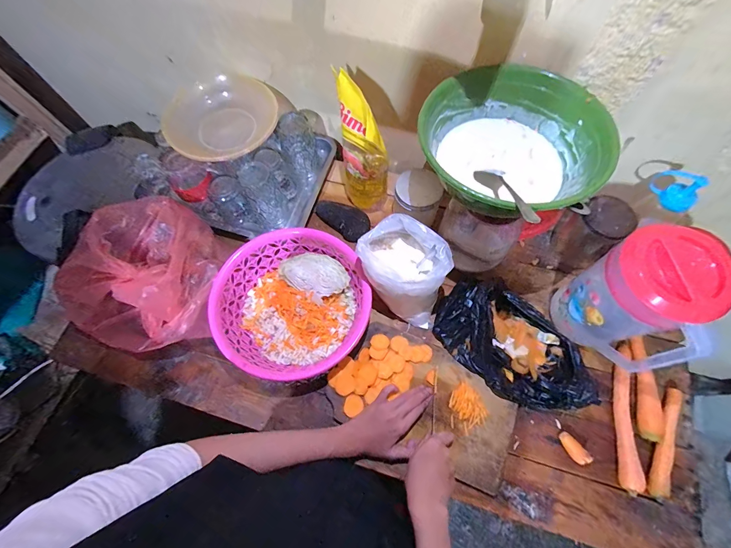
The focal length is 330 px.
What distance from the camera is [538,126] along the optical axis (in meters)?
0.513

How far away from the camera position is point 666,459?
19.84 inches

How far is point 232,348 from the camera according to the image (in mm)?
537

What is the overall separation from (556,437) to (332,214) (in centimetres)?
55.5

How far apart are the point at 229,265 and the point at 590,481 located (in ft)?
2.228

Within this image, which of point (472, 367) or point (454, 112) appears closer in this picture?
point (454, 112)

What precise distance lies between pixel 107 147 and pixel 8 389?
2.987 feet

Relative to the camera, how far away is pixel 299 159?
697mm

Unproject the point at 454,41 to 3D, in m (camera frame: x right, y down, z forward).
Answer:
(0.136, -0.357, 0.512)

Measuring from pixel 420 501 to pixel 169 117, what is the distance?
2.602 ft

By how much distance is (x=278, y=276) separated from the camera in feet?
2.106

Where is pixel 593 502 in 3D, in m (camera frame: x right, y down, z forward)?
(0.345, 0.345, 0.505)

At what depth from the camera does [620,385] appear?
55.9 centimetres

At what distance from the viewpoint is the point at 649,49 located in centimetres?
44.8

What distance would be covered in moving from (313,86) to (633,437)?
82.4 centimetres

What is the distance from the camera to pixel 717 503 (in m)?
1.170

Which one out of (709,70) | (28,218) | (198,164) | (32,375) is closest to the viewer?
(709,70)

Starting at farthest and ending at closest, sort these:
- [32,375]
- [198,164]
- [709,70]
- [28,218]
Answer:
[32,375] → [28,218] → [198,164] → [709,70]

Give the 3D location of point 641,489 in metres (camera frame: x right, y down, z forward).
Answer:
(0.405, 0.317, 0.490)

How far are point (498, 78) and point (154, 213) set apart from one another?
0.625 meters

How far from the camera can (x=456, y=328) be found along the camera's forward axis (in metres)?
0.592

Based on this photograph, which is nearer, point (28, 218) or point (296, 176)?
point (296, 176)

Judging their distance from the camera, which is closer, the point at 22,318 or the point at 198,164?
the point at 198,164
